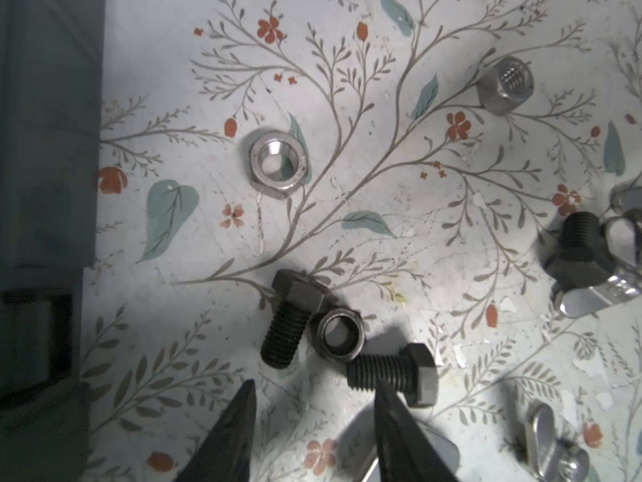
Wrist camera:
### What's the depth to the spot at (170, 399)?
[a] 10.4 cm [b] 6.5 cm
[a] 10.4 cm

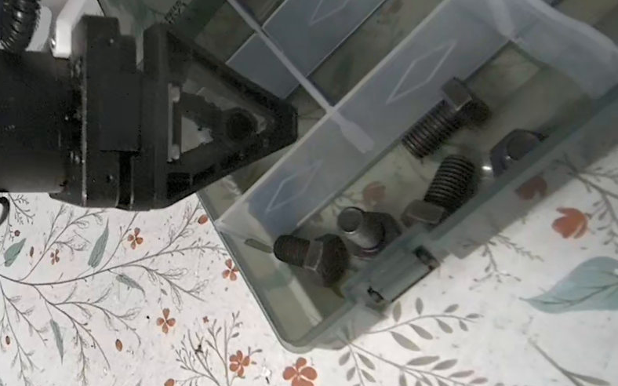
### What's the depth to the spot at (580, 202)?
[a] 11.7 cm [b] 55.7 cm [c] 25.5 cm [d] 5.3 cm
[c] 25.5 cm

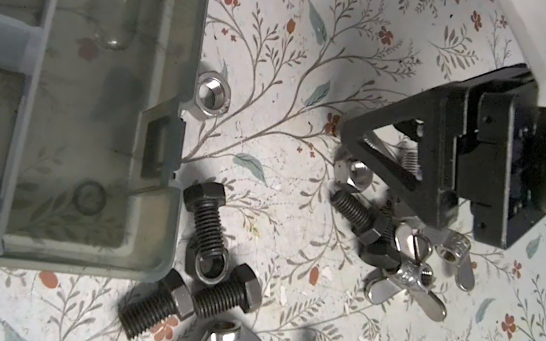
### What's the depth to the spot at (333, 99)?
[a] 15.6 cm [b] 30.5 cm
[b] 30.5 cm

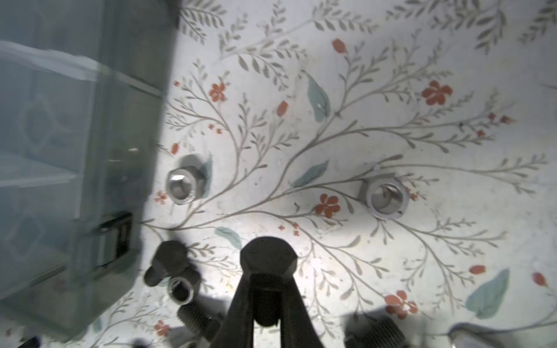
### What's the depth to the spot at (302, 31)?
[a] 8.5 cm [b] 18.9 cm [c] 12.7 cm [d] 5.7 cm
[c] 12.7 cm

